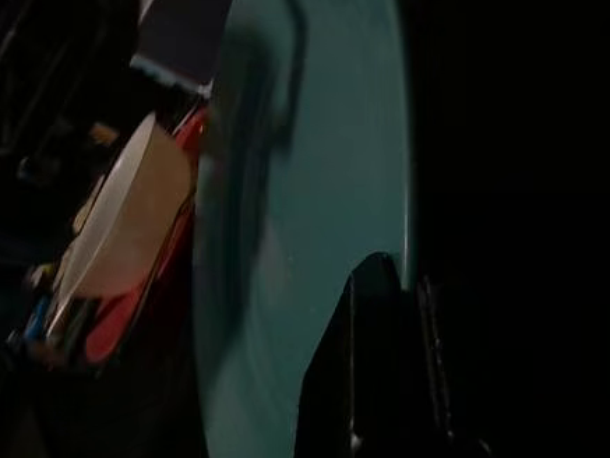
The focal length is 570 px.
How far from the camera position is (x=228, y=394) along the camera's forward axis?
214mm

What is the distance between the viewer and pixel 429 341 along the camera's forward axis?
0.255ft

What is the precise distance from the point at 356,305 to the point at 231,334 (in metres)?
0.148

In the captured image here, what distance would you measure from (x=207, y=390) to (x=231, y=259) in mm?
51

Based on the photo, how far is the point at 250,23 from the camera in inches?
8.51

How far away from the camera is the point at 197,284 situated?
0.267m

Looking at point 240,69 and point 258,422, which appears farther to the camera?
point 240,69

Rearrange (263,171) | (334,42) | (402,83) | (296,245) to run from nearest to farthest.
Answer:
(402,83) < (334,42) < (296,245) < (263,171)

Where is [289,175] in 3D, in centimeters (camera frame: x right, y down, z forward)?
(-0.5, -1.8, 19.2)

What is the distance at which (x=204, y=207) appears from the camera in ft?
0.919

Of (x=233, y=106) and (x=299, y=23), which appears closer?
(x=299, y=23)

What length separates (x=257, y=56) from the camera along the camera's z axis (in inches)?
8.39

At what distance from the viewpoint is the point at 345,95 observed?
0.150 metres

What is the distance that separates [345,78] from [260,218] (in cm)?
8.2

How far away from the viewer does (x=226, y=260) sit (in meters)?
0.241

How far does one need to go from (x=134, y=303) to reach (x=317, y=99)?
0.316 metres

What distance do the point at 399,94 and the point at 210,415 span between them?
0.165 metres

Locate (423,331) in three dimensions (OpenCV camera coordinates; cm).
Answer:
(1.7, 1.4, 8.0)

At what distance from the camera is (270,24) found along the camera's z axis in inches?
7.79

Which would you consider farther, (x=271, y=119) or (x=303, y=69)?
(x=271, y=119)

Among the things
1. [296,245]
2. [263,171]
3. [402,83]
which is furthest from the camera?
[263,171]

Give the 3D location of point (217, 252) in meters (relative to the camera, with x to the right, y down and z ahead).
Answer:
(-0.037, 0.010, 0.250)

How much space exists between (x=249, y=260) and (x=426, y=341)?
0.151 m
